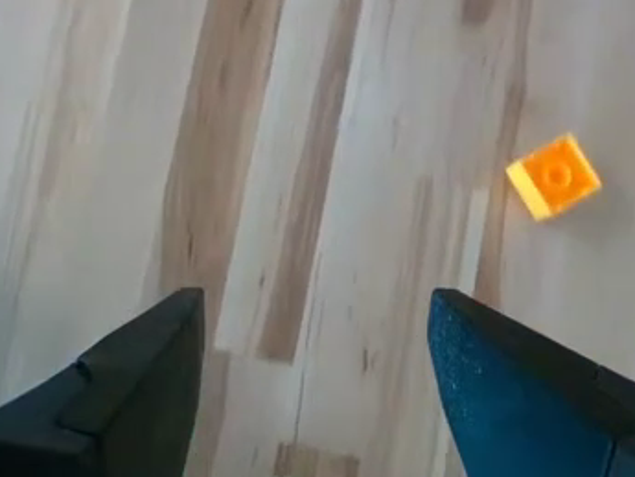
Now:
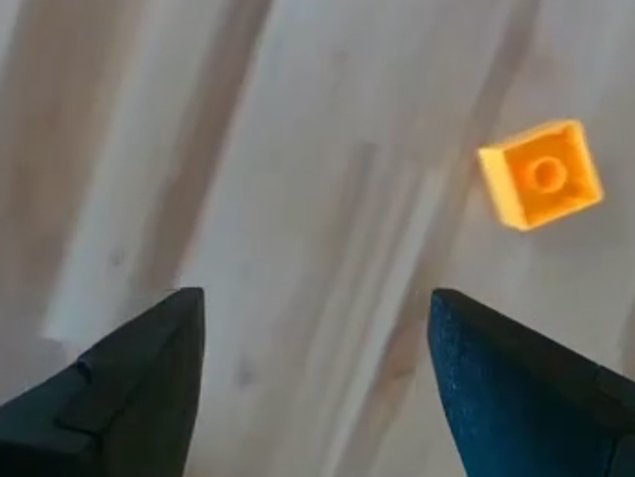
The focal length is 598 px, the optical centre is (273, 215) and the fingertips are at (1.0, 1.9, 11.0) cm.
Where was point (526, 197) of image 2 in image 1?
[547, 194]
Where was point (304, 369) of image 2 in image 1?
[410, 352]
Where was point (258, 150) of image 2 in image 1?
[350, 193]
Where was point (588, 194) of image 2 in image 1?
[590, 183]
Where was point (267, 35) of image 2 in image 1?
[344, 118]
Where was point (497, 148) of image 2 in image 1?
[518, 163]
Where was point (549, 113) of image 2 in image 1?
[551, 137]
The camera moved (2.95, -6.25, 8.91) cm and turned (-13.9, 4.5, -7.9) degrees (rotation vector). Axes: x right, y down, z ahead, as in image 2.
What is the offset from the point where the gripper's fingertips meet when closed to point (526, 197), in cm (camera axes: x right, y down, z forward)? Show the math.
Match in image 1: (547, 194)
Lens distortion: small
With the camera's turn undone = (547, 194) rotated by (13.9, -4.5, 7.9) degrees = (510, 84)
Shift in y = 84 - 197 = -113 px
Pixels from centre = 84 - 215 = -131 px
Depth = (focal length × move down - pixels from centre × move ahead) / shift = (598 × (-6.25) - (-131) × 8.91) / (-113) = (-3737.5 - (-1167.21)) / (-113) = -2570.29 / (-113) = 22.7 cm
Right of the camera = (x - centre x) × depth / focal length = (526 - 273) × 22.7 / 598 = 9.6 cm
Down from the camera = (y - centre y) × depth / focal length = (197 - 215) × 22.7 / 598 = -0.7 cm
Offset = (right, down, depth) - fingertips = (9.6, -0.7, 22.7) - (1.0, 1.9, 11.0) = (8.6, -2.6, 11.7) cm
Between the fingers? no
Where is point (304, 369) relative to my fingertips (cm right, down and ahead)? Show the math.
Match in image 1: (410, 352)
Lens distortion: small
With the camera's turn undone = (410, 352) rotated by (13.9, -4.5, 7.9) degrees = (349, 218)
Shift in y = 218 - 369 = -151 px
Pixels from centre = 218 - 215 = 3 px
Depth = (focal length × move down - pixels from centre × move ahead) / shift = (598 × (-6.25) - 3 × 8.91) / (-151) = (-3737.5 - 26.73) / (-151) = -3764.23 / (-151) = 24.9 cm
Right of the camera = (x - centre x) × depth / focal length = (304 - 273) × 24.9 / 598 = 1.3 cm
Down from the camera = (y - centre y) × depth / focal length = (369 - 215) × 24.9 / 598 = 6.4 cm
Offset = (right, down, depth) - fingertips = (1.3, 6.4, 24.9) - (1.0, 1.9, 11.0) = (0.3, 4.5, 13.9) cm
Between the fingers? no
